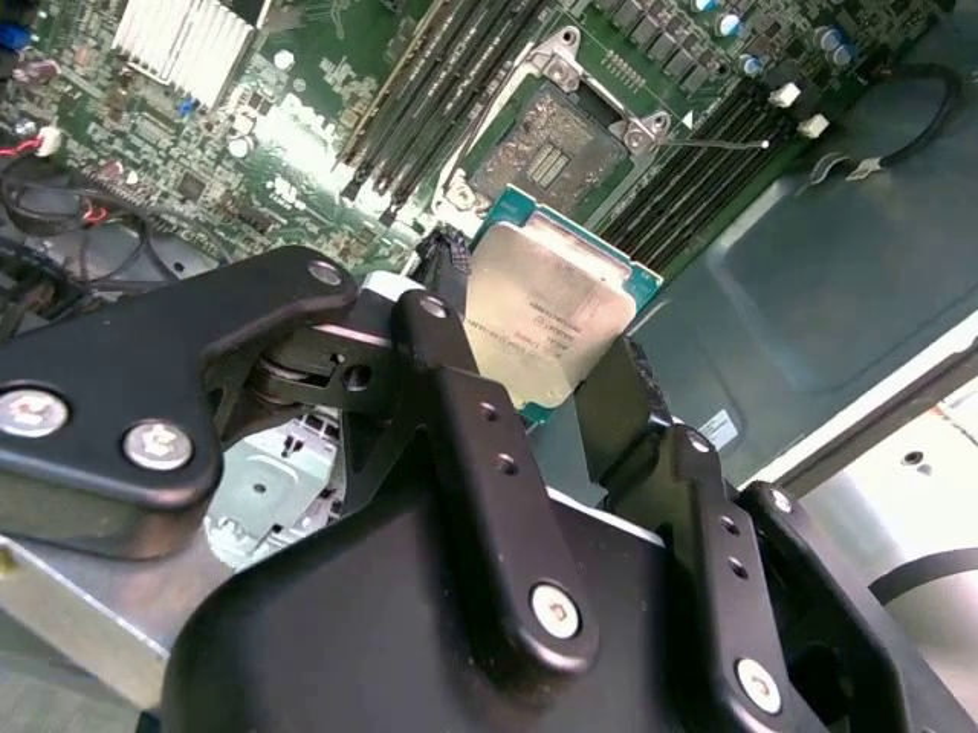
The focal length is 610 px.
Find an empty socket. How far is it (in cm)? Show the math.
Position in the image: (553, 135)
Edges: (508, 132), (595, 208)
Size in the image = √((595 - 508)² + (208 - 132)²) = 116 px
Actual size ≈ 5.6 cm
Depth = focal length × actual size / size in the image = 610 × 5.6 / 116 = 29.4 cm
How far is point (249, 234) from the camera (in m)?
0.309
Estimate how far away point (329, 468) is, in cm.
28.7
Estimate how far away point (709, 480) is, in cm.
11.0
